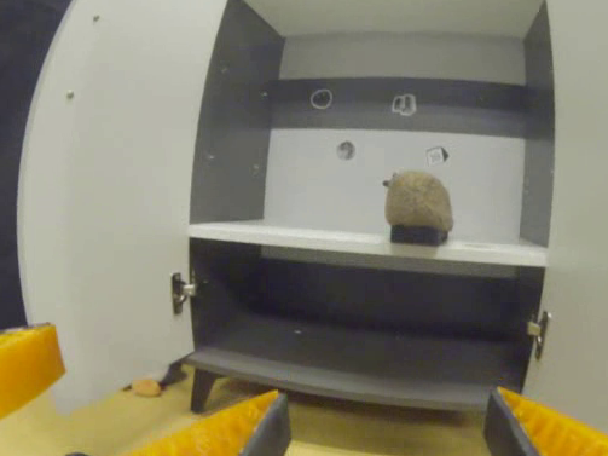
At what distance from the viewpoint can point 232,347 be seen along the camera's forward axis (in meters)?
0.525

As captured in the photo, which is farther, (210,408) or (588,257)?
(210,408)

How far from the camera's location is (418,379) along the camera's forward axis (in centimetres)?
42.7

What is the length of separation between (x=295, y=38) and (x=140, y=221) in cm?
56.5

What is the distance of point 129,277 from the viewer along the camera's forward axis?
1.344 feet

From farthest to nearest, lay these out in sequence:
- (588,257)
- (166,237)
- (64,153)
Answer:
1. (166,237)
2. (64,153)
3. (588,257)

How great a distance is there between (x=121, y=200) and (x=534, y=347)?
49.3 centimetres

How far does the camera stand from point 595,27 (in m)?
0.218

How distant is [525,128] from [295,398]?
2.135 feet

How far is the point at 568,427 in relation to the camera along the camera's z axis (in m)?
0.087

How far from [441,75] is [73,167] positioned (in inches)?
24.26

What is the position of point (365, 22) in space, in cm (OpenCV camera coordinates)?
(9.4, -44.2, 63.0)

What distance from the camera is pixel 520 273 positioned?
0.548m

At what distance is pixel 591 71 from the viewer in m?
0.241

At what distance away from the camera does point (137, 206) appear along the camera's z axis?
419 mm

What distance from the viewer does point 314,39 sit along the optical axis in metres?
0.721

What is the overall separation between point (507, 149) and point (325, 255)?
1.274 feet

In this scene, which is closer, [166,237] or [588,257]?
[588,257]

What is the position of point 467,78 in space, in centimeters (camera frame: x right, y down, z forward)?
(28.3, -31.7, 61.2)

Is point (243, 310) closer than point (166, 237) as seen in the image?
No

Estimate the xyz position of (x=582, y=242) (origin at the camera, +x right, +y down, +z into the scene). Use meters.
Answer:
(0.234, 0.012, 0.267)

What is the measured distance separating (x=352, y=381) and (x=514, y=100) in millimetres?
587

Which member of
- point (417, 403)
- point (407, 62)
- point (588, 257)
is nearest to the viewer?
point (588, 257)
